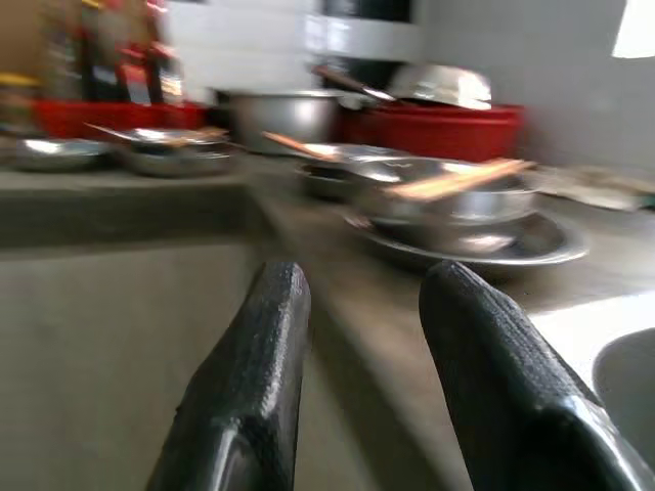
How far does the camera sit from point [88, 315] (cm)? 55.7cm
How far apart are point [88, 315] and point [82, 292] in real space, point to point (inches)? 1.4in
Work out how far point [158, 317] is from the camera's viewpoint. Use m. 0.587m
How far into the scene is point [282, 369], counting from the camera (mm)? 63mm
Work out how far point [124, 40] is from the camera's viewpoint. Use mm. 796mm
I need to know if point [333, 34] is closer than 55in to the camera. Yes
